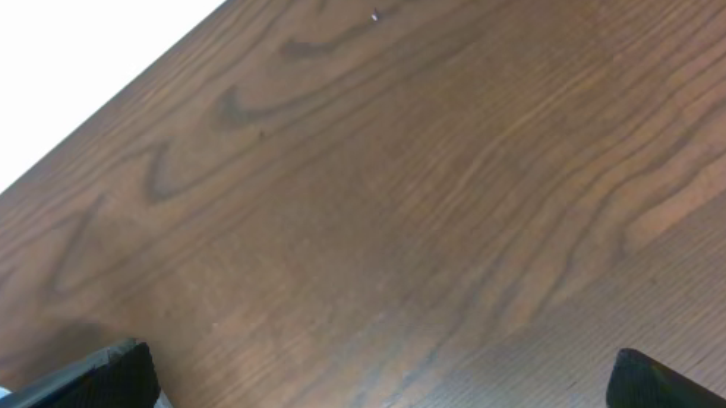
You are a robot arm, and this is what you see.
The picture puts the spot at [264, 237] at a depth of 38.8 centimeters.
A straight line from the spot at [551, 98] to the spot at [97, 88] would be 38.3 centimeters long.
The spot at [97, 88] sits 42.6 centimeters from the camera.
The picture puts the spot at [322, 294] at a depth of 37.4 centimeters.
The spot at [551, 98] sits 34.5 centimeters from the camera.
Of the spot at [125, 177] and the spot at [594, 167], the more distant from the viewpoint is the spot at [125, 177].
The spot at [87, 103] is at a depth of 42.9 centimeters.
